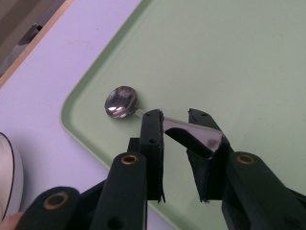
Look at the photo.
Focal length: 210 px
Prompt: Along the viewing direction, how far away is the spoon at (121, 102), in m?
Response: 0.202 m

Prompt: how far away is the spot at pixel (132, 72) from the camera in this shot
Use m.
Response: 0.231 m

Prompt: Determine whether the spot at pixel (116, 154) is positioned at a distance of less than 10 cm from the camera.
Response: Nope

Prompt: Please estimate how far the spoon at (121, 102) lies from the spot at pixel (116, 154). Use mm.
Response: 50 mm

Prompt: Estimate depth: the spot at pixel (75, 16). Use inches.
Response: 14.2 in

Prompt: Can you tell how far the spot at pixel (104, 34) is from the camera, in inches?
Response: 11.6 in

